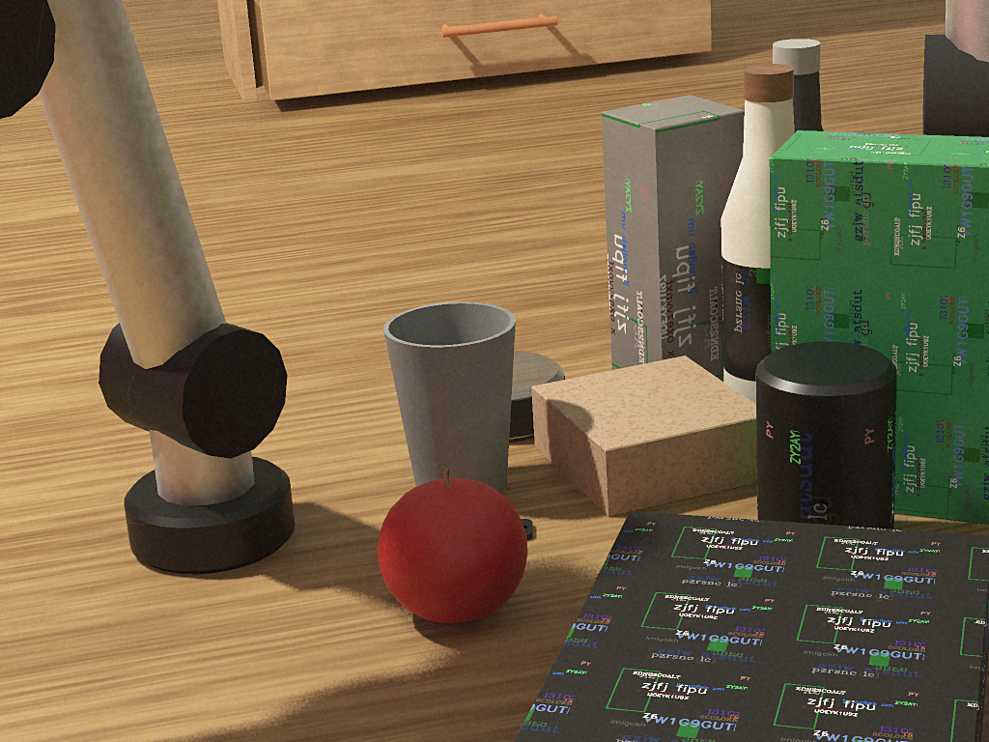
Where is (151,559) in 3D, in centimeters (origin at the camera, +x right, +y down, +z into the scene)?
(-19.5, 10.7, 103.2)

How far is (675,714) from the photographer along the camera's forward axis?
29.94 inches

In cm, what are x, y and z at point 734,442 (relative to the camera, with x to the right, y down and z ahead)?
(14.2, 4.3, 107.9)

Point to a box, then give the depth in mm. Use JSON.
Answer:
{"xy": [668, 227], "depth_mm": 1165}

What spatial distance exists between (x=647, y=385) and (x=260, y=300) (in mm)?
449

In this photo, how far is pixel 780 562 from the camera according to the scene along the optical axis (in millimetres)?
881

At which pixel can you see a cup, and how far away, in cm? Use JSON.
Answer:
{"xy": [455, 388], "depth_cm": 105.1}

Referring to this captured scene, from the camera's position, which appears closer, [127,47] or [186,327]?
[127,47]

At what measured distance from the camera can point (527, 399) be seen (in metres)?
1.16

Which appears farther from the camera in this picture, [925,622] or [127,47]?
[127,47]

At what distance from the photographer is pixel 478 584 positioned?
3.026 feet

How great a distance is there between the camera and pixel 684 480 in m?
1.07

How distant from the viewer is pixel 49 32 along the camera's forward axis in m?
0.81

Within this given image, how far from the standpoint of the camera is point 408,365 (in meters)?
1.05

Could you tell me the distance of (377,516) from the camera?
3.559 feet

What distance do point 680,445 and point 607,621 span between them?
24.5cm

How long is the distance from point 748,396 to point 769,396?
18.8 centimetres

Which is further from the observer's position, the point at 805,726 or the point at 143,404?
the point at 143,404

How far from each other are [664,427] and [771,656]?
290mm
